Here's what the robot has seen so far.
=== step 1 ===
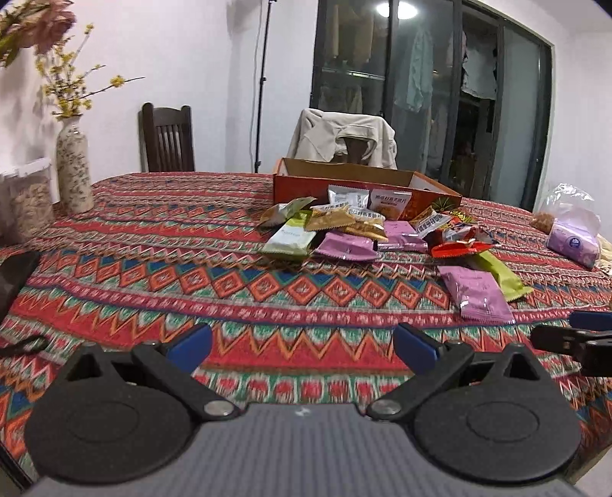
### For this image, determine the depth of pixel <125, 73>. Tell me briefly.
Pixel <125, 73> sits 2.0 ft from the camera.

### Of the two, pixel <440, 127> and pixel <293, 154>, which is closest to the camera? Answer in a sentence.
Between pixel <440, 127> and pixel <293, 154>, the one more in the foreground is pixel <293, 154>.

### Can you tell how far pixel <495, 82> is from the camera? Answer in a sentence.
From the viewpoint of this photo, pixel <495, 82> is 7.1 ft away.

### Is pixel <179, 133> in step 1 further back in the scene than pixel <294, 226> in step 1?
yes

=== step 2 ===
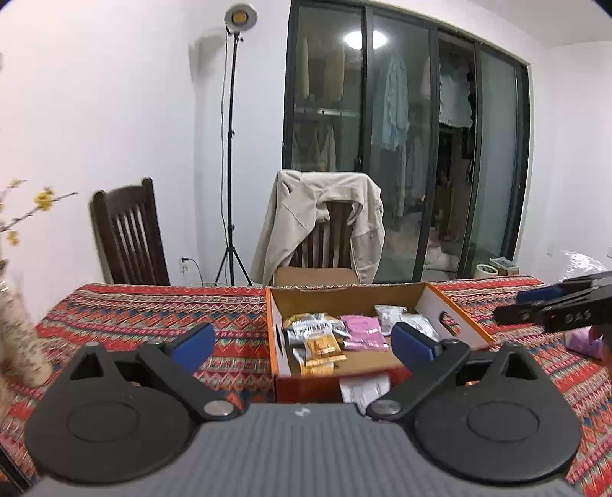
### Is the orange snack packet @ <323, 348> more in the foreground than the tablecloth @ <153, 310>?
yes

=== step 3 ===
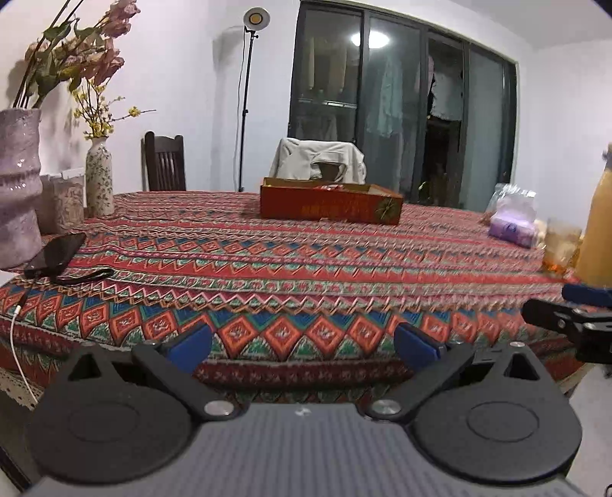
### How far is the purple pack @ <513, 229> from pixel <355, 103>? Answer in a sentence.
distance from the purple pack @ <513, 229> to pixel <355, 103> is roughly 6.7 ft

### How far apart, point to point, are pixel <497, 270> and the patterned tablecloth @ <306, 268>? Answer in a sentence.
distance from pixel <497, 270> to the patterned tablecloth @ <306, 268> is roughly 1.1 ft

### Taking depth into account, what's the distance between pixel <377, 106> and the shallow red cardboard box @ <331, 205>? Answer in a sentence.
The shallow red cardboard box @ <331, 205> lies at a distance from pixel <377, 106> of about 7.9 ft.

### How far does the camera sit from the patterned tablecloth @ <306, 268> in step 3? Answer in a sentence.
Relative to the camera, the patterned tablecloth @ <306, 268> in step 3 sits at a depth of 1.2 ft.

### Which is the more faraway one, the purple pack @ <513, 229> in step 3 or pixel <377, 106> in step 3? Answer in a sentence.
Of the purple pack @ <513, 229> in step 3 and pixel <377, 106> in step 3, the more remote from the camera is pixel <377, 106> in step 3.

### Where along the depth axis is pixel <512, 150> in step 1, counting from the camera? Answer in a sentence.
Pixel <512, 150> in step 1 has a depth from the camera of 6.4 ft.

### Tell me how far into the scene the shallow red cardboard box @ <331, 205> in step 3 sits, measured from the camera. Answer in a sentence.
The shallow red cardboard box @ <331, 205> in step 3 appears at a camera distance of 2.0 ft.

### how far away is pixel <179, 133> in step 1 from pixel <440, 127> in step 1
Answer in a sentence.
The segment joining pixel <440, 127> in step 1 and pixel <179, 133> in step 1 has a length of 7.4 ft.

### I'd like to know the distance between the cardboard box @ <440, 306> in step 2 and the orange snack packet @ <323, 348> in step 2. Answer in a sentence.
Measured in 3D, the distance from the cardboard box @ <440, 306> in step 2 to the orange snack packet @ <323, 348> in step 2 is 0.8 ft.

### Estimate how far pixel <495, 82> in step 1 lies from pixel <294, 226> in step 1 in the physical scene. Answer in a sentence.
The distance from pixel <294, 226> in step 1 to pixel <495, 82> in step 1 is 10.9 ft.

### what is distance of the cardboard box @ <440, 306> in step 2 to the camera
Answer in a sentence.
The photo places the cardboard box @ <440, 306> in step 2 at a depth of 1.6 ft.

